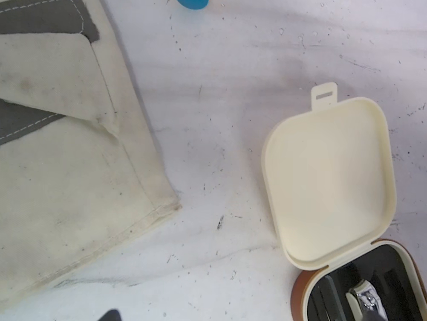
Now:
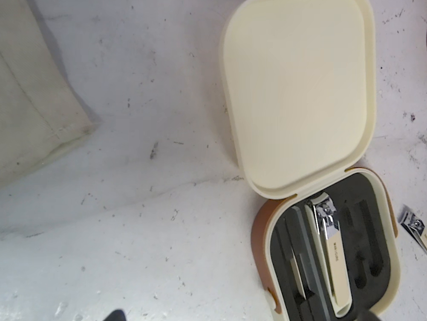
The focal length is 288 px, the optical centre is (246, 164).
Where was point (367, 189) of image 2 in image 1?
[395, 260]
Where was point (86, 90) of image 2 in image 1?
[177, 178]
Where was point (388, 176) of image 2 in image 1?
[422, 249]
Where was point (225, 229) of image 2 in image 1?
[273, 290]
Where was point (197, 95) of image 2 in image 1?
[253, 180]
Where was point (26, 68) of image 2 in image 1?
[142, 165]
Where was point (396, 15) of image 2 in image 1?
[419, 108]
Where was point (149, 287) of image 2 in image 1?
out of view
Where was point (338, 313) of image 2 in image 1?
out of view
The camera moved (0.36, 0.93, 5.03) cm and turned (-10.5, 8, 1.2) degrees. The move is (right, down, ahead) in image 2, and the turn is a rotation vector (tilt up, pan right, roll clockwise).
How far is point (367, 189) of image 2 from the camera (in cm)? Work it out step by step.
Match in image 1: (395, 260)
Lens distortion: small, but non-square pixels can throw off triangulation
Estimated depth ≈ 21.7 cm
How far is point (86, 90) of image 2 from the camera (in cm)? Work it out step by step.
Match in image 1: (177, 178)
Lens distortion: small, but non-square pixels can throw off triangulation
Estimated depth ≈ 15.1 cm
